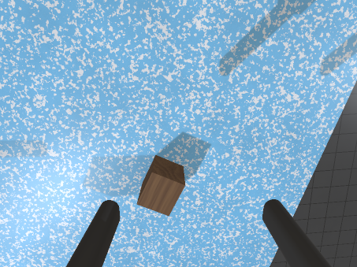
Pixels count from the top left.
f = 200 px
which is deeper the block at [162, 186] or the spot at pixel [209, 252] The spot at pixel [209, 252] lies farther out.
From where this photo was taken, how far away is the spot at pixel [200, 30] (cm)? Around 19.3 cm.
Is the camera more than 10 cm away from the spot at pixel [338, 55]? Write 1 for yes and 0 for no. 1
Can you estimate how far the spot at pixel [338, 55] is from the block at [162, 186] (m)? About 0.236 m.
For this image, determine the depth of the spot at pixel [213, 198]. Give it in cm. About 26.1 cm from the camera.
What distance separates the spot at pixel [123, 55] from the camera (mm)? The spot at pixel [123, 55] sits about 200 mm away.
